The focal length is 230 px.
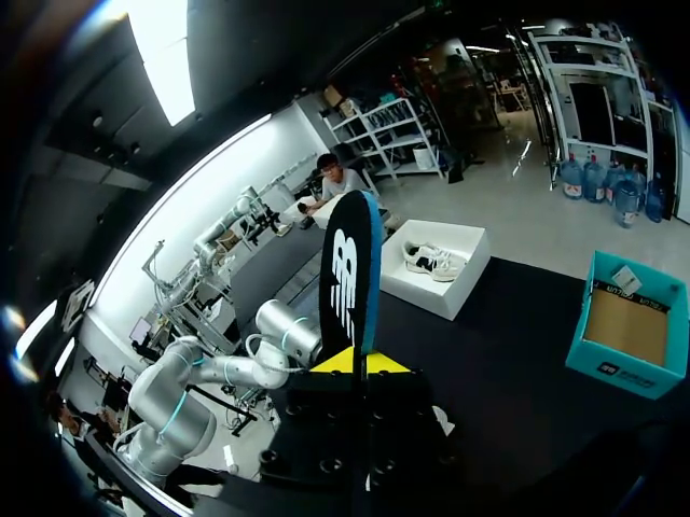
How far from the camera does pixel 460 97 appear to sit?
3915 mm

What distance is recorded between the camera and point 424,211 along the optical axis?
9.300ft

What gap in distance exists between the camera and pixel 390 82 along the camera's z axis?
2.43 m

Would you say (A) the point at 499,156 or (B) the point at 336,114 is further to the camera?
(B) the point at 336,114

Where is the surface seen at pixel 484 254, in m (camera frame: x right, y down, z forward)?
(0.432, -0.037, 0.712)

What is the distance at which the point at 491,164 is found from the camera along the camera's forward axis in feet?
9.51

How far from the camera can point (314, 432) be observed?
6.4 cm

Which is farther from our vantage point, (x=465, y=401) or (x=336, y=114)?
(x=336, y=114)

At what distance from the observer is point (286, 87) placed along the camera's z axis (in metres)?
3.62

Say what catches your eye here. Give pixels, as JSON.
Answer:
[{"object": "black flat insole", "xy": [348, 268]}]

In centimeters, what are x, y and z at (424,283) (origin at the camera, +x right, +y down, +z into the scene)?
(24.3, 7.2, 85.0)

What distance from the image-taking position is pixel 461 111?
4.19 meters

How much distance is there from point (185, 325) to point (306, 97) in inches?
194.21

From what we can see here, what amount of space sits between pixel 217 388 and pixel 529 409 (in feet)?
10.29

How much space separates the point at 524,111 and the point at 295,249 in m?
7.51

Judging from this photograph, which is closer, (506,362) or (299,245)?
(506,362)

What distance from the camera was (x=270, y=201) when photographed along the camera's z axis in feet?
13.16

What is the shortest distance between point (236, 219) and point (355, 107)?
125.81 inches
